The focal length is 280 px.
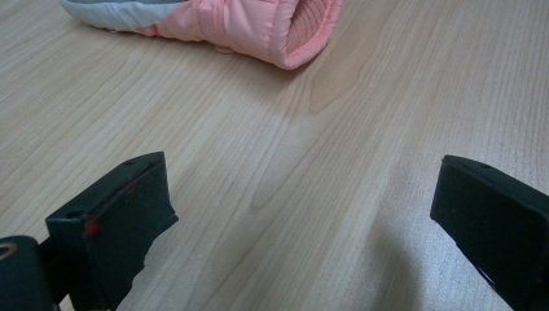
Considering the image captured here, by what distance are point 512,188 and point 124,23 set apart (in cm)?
21.9

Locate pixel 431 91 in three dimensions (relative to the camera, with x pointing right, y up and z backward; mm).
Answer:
(83, 34, -147)

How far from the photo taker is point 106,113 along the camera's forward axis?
16.2 centimetres

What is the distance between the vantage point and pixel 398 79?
0.153 meters

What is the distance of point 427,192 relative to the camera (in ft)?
0.393

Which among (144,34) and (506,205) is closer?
(506,205)

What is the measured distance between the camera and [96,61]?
18.7 centimetres

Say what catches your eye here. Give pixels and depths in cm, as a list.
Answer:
- grey-palmed glove [246, 25]: 14.0 cm

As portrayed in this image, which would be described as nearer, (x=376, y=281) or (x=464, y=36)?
(x=376, y=281)

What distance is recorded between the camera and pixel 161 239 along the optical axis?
0.121 m

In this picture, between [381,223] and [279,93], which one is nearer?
[381,223]

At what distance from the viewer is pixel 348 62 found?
0.163 meters

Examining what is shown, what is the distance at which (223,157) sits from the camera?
13.9cm

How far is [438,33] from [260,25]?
0.365 feet

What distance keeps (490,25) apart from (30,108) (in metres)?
0.283

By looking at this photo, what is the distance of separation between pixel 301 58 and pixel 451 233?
0.109 m

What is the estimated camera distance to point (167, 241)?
0.120m

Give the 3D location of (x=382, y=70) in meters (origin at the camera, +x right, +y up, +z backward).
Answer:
(0.061, 0.048, -0.157)
